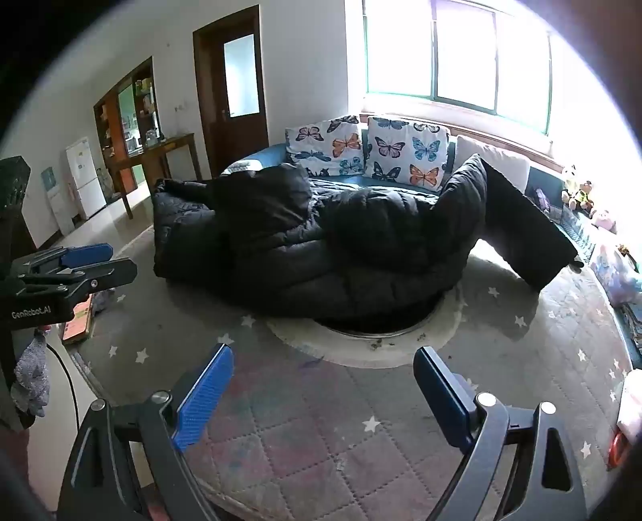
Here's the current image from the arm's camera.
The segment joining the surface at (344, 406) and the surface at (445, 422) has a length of 15 cm.
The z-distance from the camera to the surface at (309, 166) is 166 cm.
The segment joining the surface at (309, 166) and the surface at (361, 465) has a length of 179 cm.
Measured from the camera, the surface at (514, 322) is 26 cm away.
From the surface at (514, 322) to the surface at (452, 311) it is 10 cm.
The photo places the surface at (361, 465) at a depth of 16 cm.
